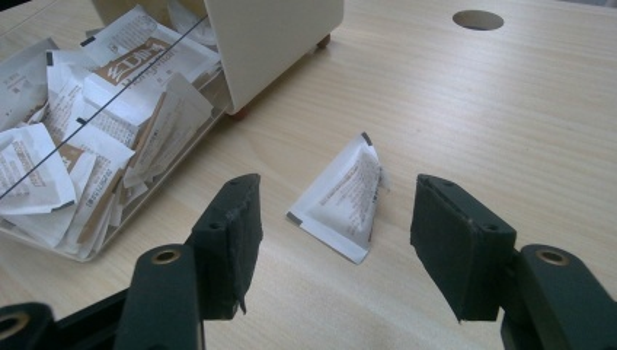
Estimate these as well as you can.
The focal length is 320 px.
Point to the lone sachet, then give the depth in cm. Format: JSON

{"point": [342, 199], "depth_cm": 17.6}

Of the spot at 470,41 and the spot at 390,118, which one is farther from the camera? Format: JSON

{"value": "spot at 470,41"}

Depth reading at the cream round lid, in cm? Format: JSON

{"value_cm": null}

